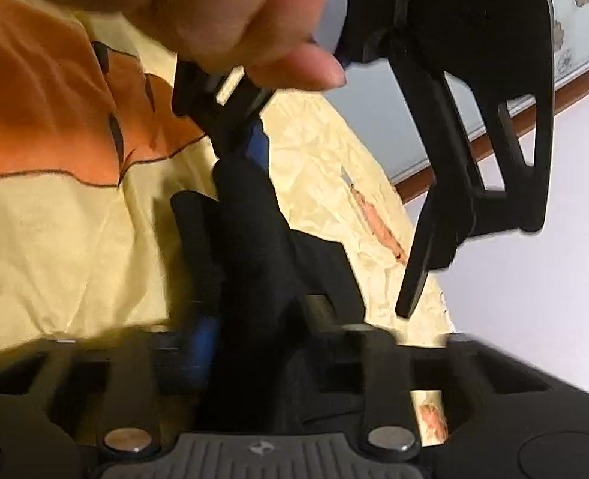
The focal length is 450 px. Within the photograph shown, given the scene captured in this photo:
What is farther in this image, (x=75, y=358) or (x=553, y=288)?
(x=553, y=288)

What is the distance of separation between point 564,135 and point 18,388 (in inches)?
64.65

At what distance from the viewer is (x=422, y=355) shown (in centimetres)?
9.0

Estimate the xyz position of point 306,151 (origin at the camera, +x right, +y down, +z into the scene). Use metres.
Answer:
(0.011, -0.080, 0.405)

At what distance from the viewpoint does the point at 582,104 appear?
130.5cm

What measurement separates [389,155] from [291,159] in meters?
1.322

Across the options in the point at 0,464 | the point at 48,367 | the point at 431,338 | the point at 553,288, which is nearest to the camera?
the point at 0,464

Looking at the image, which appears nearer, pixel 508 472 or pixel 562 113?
pixel 508 472

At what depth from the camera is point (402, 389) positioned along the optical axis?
0.242 ft

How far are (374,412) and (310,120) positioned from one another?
1.463ft

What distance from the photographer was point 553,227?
1.283 m

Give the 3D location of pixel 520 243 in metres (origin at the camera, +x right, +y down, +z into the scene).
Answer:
(0.741, 0.022, 1.330)

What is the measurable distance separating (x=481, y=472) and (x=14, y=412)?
7.0 cm

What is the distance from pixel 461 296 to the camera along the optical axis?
1.390 meters

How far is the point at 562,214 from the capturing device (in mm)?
1276

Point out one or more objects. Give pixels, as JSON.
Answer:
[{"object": "pants", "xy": [248, 233]}]

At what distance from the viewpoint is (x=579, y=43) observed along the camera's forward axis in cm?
118.4

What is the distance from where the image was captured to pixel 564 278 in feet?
4.029
